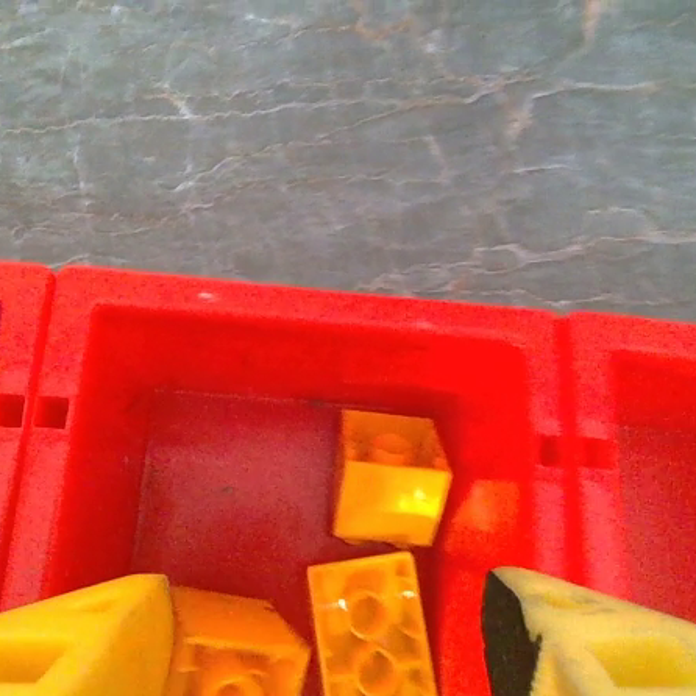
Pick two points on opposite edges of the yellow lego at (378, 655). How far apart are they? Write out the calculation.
Real size ≈ 3.0 cm
Edge pixels: (319, 665), (427, 648)
Apparent size = √((427 - 319)² + (665 - 648)²) = 109 px
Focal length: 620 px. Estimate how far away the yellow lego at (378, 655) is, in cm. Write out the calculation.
Distance = focal length · real size / apparent size = 620 · 3.0 / 109 = 17.1 cm
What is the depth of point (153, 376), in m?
0.188
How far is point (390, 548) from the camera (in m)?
0.200
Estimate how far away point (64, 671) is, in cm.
6.5
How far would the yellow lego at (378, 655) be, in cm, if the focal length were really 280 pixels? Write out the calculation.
Distance = focal length · real size / apparent size = 280 · 3.0 / 109 = 7.7 cm
